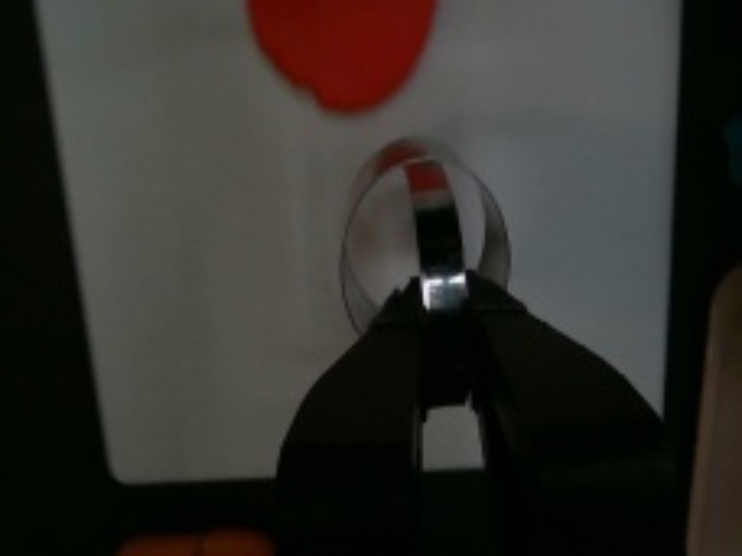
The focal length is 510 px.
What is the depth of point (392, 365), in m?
0.095
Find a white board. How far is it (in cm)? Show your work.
Position in the image: (135, 216)
Edges: (60, 152), (675, 152)
Span in pixels = 675 - 60 = 615 px
Actual span ≈ 26.0 cm
Distance from the camera = focal length · actual span / span in pixels = 510 · 26.0 / 615 = 21.6 cm
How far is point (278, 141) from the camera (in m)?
0.213
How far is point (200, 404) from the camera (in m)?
0.235
